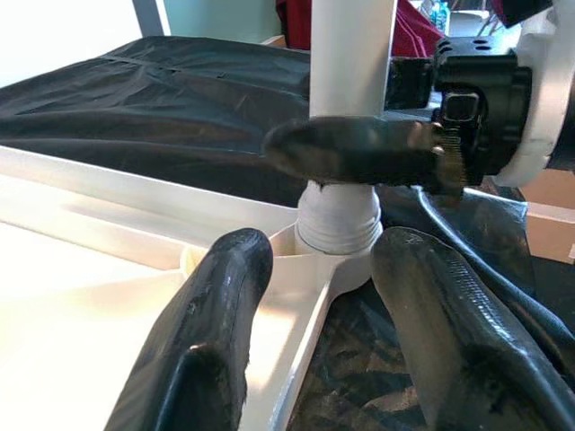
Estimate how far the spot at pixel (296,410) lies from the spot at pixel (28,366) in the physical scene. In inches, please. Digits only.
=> 5.3
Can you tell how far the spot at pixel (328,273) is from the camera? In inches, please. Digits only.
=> 8.0
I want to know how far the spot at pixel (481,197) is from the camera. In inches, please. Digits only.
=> 11.2
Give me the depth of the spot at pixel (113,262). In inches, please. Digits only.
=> 9.0
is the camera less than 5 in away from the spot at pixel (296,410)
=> no
